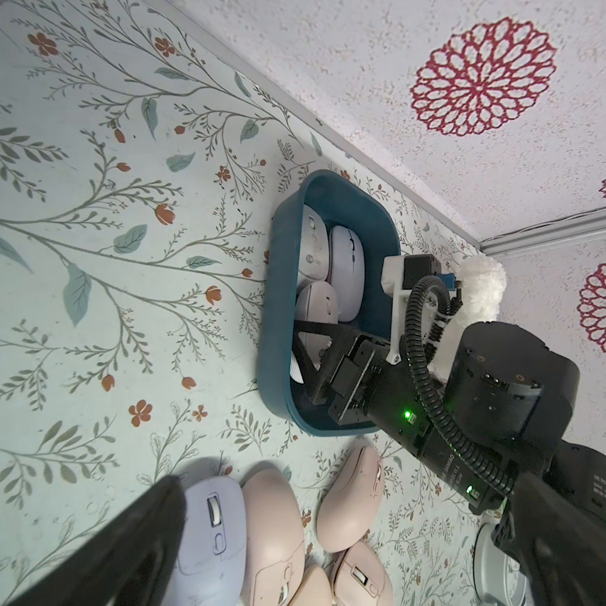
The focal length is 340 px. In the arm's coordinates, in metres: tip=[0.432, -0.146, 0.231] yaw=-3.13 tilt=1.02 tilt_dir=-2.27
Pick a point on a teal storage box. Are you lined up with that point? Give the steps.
Teal storage box: pixel (345, 207)
Going straight down, the gripper lands at: (126, 426)
Offset right in the image ≈ 0.189 m
Offset up in the image ≈ 0.222 m
Image right, in the arm's axes = (cos(yaw), sin(yaw)) = (cos(-3.13), sin(-3.13)) = (-1.000, -0.012)
Image up, in the arm's axes = (-sin(yaw), cos(yaw)) = (0.012, -1.000)
Move = offset right × image right + offset up × image up = 0.189 × (-1.000, -0.012) + 0.222 × (0.012, -1.000) = (-0.186, -0.224) m
New position = tip + move = (0.432, -0.146) + (-0.186, -0.224) = (0.246, -0.370) m
Distance to move = √((-0.186)² + (-0.224)²) = 0.291 m
Lined up (within 0.02 m)? 0.291 ≥ 0.02, so no
